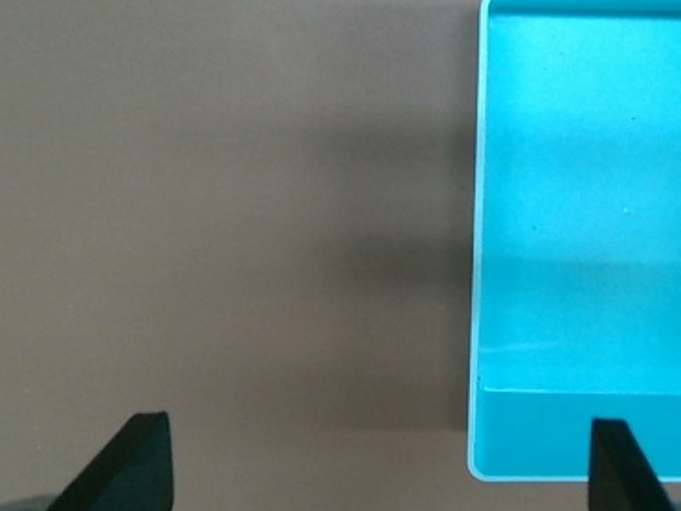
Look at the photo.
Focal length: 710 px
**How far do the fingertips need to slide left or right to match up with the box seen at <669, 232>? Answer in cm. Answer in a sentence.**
The horizontal offset in the image from the tool tip to the box seen at <669, 232> is 19.1 centimetres right.

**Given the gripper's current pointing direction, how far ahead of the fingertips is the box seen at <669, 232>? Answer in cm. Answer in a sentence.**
The approach-axis offset between the TCP and the box seen at <669, 232> is 36.9 centimetres.

